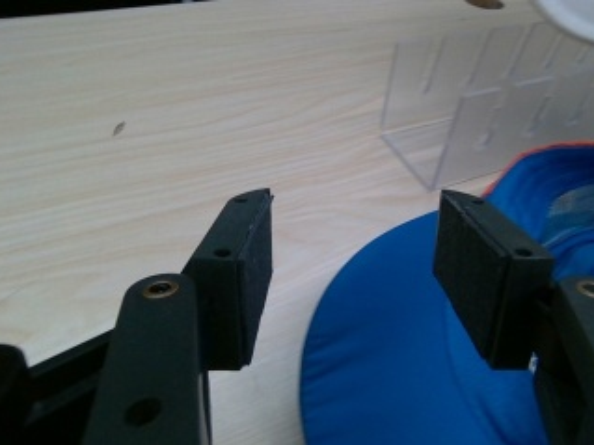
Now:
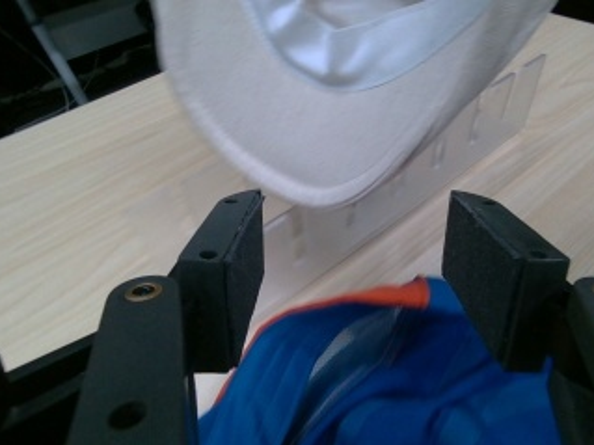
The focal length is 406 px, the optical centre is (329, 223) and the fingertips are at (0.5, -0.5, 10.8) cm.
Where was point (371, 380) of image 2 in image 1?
[592, 233]
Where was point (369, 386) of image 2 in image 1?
[593, 235]
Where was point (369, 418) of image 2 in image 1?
out of view
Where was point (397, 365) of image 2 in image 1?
out of view
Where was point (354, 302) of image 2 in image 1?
out of view
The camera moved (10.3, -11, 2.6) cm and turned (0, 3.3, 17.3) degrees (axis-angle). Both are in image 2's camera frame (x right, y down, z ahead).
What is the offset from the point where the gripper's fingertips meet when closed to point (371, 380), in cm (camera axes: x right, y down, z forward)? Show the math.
Same point in image 1: (592, 233)
Lens distortion: small
Corrected for the turn = (592, 233) rotated by (0, -3.3, -17.3) degrees = (552, 160)
Parallax in y = 160 - 380 = -220 px
Pixels from centre = 160 - 223 = -63 px
Depth = (focal length * move down - pixels from centre * move ahead) / parallax = (406 * (-11) - (-63) * 2.6) / (-220) = (-4466 - (-163.8)) / (-220) = -4302.2 / (-220) = 19.6 cm
Right of the camera = (x - centre x) * depth / focal length = (371 - 329) * 19.6 / 406 = 2.0 cm
Down from the camera = (y - centre y) * depth / focal length = (380 - 223) * 19.6 / 406 = 7.6 cm
From the fingertips = (right, down, depth) - fingertips = (2.0, 7.6, 19.6) - (0.5, -0.5, 10.8) = (1.5, 8.1, 8.8) cm
Between the fingers? no
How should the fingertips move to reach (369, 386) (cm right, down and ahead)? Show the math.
Same point in image 1: (593, 235)
Lens distortion: small
Corrected for the turn = (593, 235) rotated by (0, -3.3, -17.3) degrees = (553, 162)
Parallax in y = 162 - 386 = -224 px
Pixels from centre = 162 - 223 = -61 px
Depth = (focal length * move down - pixels from centre * move ahead) / parallax = (406 * (-11) - (-61) * 2.6) / (-224) = (-4466 - (-158.6)) / (-224) = -4307.4 / (-224) = 19.2 cm
Right of the camera = (x - centre x) * depth / focal length = (369 - 329) * 19.2 / 406 = 1.9 cm
Down from the camera = (y - centre y) * depth / focal length = (386 - 223) * 19.2 / 406 = 7.7 cm
From the fingertips = (right, down, depth) - fingertips = (1.9, 7.7, 19.2) - (0.5, -0.5, 10.8) = (1.4, 8.2, 8.4) cm
Between the fingers? no
